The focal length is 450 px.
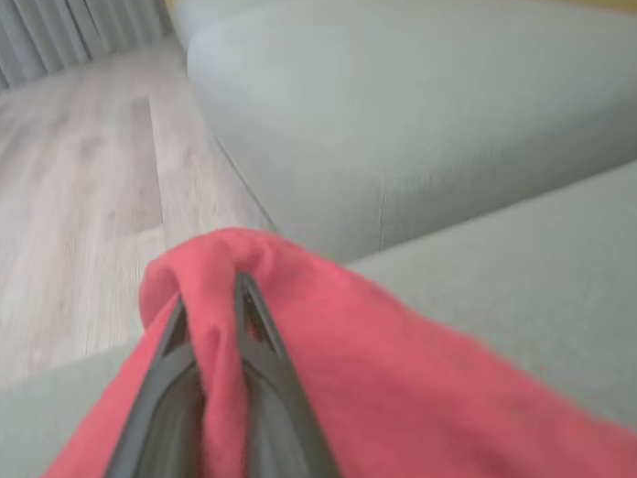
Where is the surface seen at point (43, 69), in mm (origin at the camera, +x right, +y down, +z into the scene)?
(-1938, -1231, 2875)

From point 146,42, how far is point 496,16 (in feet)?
9.603

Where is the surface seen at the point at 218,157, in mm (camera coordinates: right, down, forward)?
(-307, -252, 1362)

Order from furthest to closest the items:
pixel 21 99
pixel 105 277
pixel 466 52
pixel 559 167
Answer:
1. pixel 21 99
2. pixel 105 277
3. pixel 466 52
4. pixel 559 167

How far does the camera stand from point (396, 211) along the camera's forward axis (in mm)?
510

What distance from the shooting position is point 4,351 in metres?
0.819

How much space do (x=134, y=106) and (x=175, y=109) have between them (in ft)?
0.982

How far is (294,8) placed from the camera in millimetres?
1112

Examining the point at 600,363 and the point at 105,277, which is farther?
the point at 105,277

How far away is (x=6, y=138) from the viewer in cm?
192.6

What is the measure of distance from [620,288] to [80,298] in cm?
95.1

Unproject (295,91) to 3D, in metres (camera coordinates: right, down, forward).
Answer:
(-0.038, -0.232, 0.718)

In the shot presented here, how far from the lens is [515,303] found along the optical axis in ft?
0.960

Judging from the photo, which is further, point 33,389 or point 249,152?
point 249,152

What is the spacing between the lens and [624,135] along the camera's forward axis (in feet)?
1.863

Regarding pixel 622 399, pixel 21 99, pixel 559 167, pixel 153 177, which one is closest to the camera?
pixel 622 399

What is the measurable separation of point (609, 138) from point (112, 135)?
1626 mm

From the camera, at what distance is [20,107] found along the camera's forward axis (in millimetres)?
2329

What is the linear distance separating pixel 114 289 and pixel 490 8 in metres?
0.895

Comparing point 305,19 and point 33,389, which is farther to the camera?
point 305,19

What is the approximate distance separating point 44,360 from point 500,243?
831 millimetres

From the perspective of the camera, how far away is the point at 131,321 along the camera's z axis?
845mm

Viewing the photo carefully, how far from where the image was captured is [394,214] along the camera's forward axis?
511 mm
